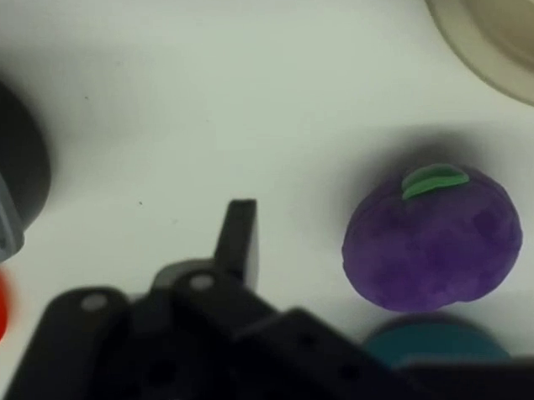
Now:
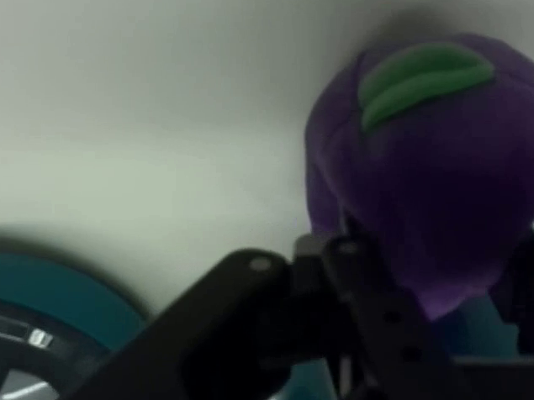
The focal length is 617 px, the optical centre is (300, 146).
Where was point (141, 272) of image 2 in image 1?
hidden
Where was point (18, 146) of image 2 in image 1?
[201, 245]
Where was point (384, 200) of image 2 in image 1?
moved
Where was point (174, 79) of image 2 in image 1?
[299, 216]
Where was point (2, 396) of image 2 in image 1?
hidden
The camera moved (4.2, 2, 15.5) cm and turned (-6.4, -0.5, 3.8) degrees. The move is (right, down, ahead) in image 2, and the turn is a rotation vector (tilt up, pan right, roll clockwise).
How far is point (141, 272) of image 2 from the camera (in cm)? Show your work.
In image 1: hidden, so can't triangulate
Depth by eye ≈ 23.3 cm
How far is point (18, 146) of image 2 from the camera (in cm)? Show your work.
In image 1: (201, 245)
Lens distortion: small
Without the rotation = (201, 245) rotated by (6.4, 0.5, -3.8) degrees = (212, 181)
Parallax in x = 212 − 18 = 194 px
Pixels from centre = 212 − 300 = -88 px
Depth = (focal length × move right − pixels from centre × move ahead) / parallax = (617 × 4.2 − (-88) × 15.5) / 194 = (2591.4 − (-1364)) / 194 = 3955.4 / 194 = 20.4 cm
